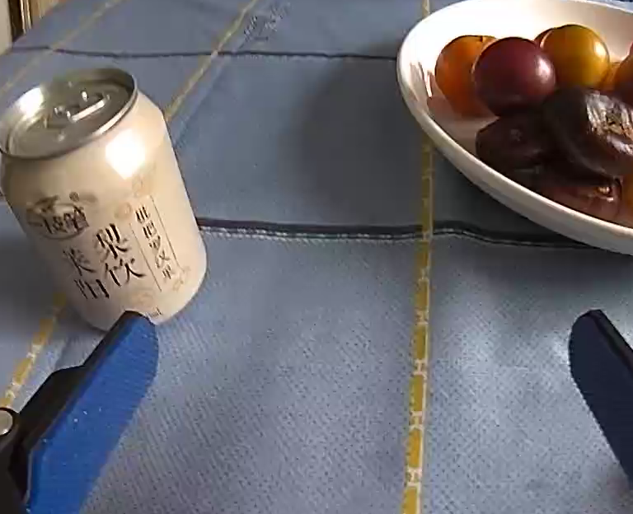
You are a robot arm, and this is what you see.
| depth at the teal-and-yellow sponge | Not in this picture |
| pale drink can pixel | (102, 203) |
